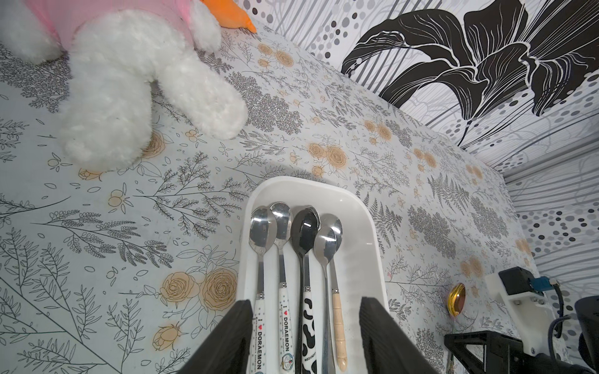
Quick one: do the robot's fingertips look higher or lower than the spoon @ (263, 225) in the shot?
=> lower
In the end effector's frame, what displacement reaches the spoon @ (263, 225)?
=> 4.8cm left, 6.3cm down, 14.4cm forward
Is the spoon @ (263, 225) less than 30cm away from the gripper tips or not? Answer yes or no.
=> yes
